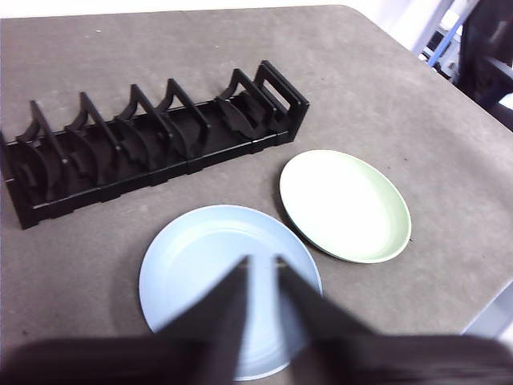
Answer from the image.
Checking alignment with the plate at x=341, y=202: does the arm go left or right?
Right, I think.
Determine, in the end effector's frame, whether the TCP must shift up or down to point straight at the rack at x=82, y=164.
To aim directly at the rack at x=82, y=164, the end effector must shift, in its own frame, down.
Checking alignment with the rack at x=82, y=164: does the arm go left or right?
Left, I think.
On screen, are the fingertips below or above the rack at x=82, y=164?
The fingertips appear below the rack at x=82, y=164 in the image.
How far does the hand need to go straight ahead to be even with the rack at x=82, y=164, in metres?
Approximately 0.313 metres.
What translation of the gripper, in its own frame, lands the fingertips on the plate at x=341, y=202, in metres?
Shift 0.118 metres to the right, 0.133 metres down and 0.392 metres forward.
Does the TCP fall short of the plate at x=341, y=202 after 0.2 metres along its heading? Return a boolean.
True
